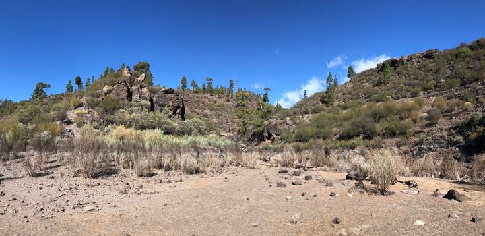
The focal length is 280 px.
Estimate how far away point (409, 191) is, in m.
5.961
